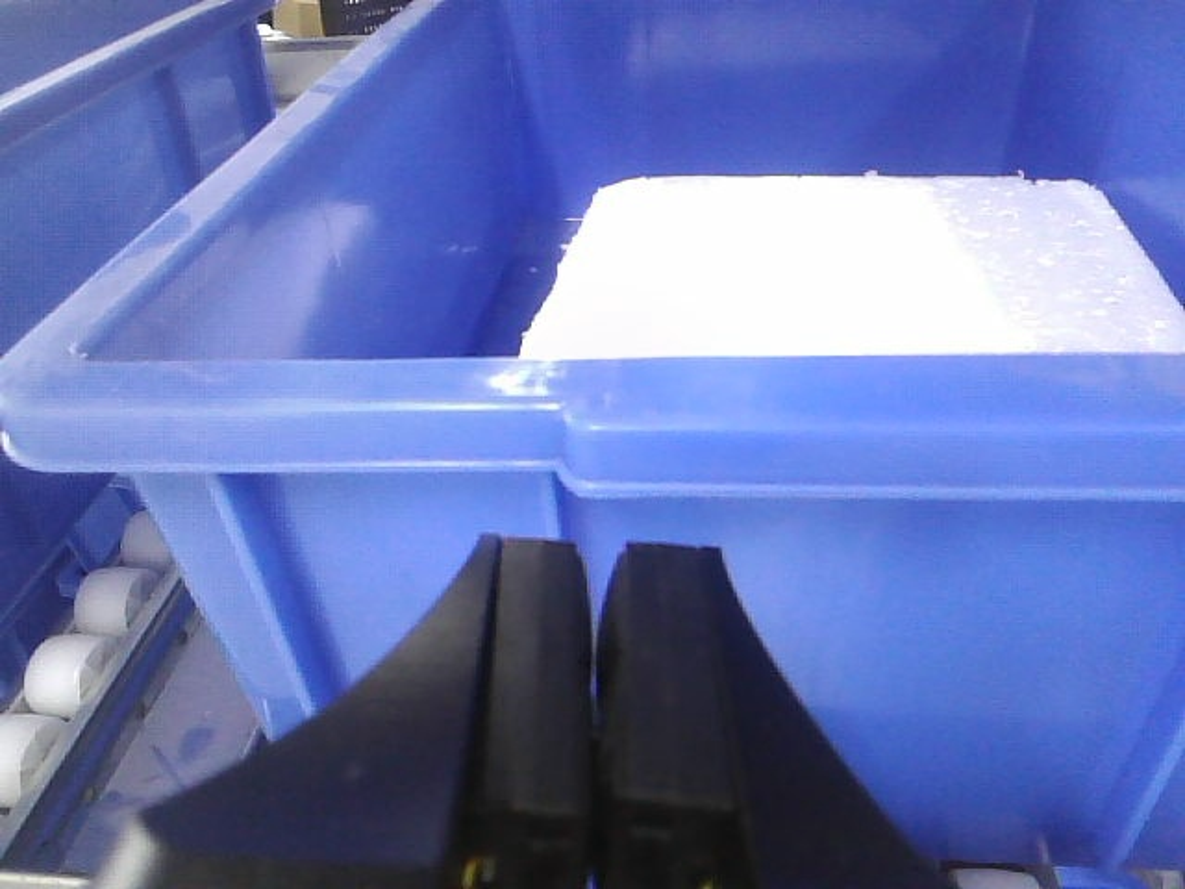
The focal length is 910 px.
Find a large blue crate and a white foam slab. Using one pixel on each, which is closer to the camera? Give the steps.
Large blue crate: pixel (556, 426), depth ≈ 15.6 cm
White foam slab: pixel (852, 269), depth ≈ 38.4 cm
Depths: 15.6 < 38.4
Answer: large blue crate
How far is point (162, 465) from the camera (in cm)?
17.1
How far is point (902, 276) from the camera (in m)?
0.38
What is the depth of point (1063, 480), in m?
0.15
